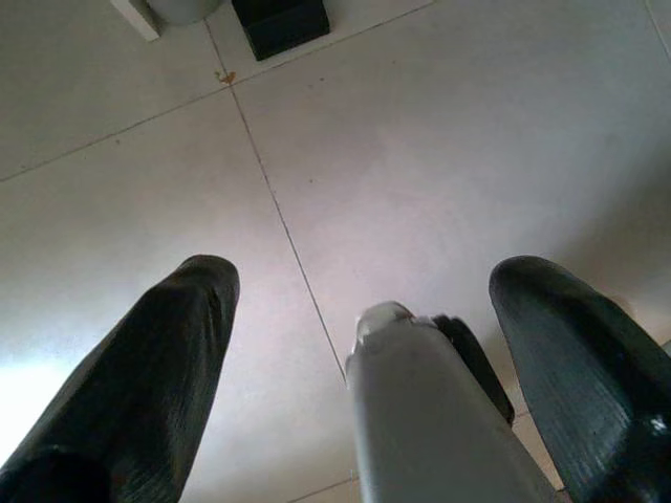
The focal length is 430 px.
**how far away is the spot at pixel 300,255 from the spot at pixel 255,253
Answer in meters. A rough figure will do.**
0.06

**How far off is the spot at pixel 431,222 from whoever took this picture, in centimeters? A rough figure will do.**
59

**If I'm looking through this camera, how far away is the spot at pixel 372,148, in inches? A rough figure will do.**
23

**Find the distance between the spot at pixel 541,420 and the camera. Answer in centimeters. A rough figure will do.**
8

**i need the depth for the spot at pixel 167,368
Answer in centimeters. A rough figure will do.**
6

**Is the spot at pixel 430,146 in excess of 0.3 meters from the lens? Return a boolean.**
True

